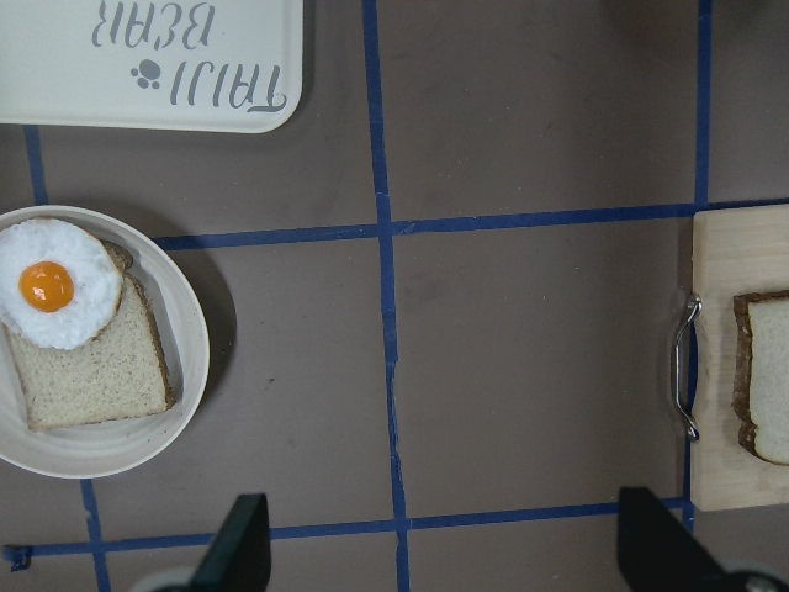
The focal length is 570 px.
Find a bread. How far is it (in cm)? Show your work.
Location: (760, 313)
Edges: (761, 294), (761, 458)
Size in pixels = 458 - 294 = 164 px
Actual size ≈ 12.6 cm
Distance from the camera = focal length × actual size / size in pixels = 570 × 12.6 / 164 = 43.8 cm
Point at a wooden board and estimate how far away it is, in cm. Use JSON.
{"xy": [741, 246], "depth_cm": 41.8}
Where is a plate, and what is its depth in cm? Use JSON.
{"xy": [111, 447], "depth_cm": 43.3}
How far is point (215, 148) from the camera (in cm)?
40.8
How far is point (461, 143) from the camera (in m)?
0.412
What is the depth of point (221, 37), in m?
0.393
